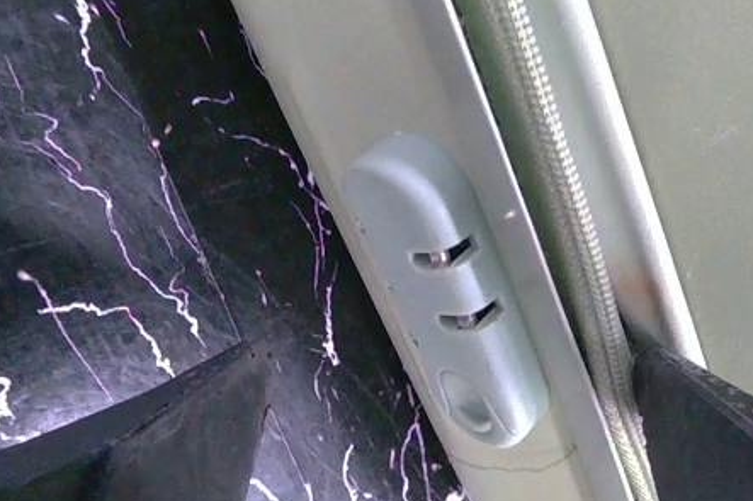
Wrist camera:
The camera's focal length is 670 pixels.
- 3D dist the grey side fitting located at (x=449, y=292) to the zipper located at (x=541, y=150): 3 centimeters
- real length of the grey side fitting: 8 centimeters
